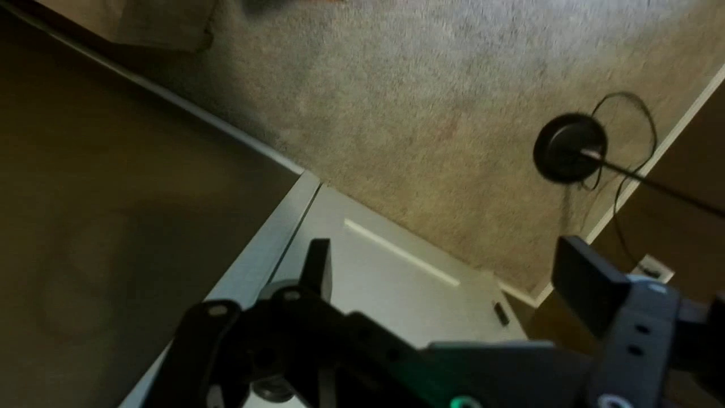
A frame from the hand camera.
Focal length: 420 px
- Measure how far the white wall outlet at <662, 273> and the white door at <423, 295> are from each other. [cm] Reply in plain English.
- They're about 56 centimeters apart.
